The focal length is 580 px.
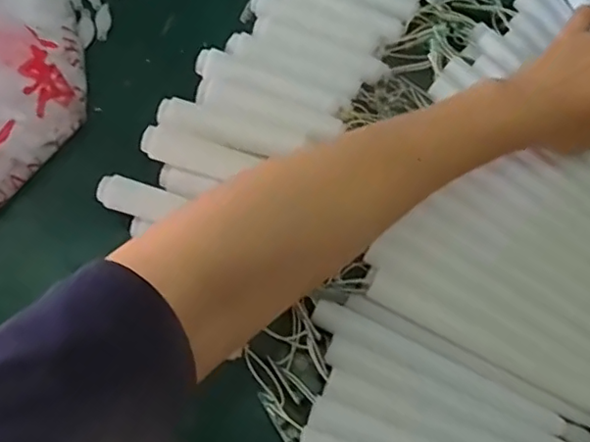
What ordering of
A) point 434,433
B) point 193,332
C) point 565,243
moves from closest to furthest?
point 193,332 < point 434,433 < point 565,243

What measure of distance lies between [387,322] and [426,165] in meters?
0.107

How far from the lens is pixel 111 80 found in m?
0.409

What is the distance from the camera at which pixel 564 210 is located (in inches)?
14.03

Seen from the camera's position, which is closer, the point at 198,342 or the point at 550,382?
the point at 198,342

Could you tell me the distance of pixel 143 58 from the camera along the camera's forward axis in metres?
0.416

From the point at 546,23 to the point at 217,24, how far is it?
0.241m

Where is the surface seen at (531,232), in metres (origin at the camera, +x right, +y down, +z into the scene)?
(0.147, 0.007, 0.361)

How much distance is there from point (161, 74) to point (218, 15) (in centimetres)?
6.5

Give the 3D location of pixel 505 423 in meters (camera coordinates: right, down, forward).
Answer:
(0.114, 0.110, 0.318)

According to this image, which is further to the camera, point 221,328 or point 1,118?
point 1,118

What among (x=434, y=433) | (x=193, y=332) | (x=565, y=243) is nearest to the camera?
(x=193, y=332)

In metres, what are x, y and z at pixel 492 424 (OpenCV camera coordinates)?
(0.106, 0.110, 0.317)

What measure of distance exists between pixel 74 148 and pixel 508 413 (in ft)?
1.024

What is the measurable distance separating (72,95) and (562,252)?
32.3 centimetres

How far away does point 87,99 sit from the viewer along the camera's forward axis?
39.5cm

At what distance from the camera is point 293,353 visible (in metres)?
0.333

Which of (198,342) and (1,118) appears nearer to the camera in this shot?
(198,342)

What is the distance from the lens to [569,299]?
1.131 ft

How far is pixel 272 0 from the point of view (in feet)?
1.276

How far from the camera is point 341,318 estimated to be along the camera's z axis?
0.332 meters

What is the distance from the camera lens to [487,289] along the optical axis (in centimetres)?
36.4

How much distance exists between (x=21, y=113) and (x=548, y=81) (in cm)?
31.1
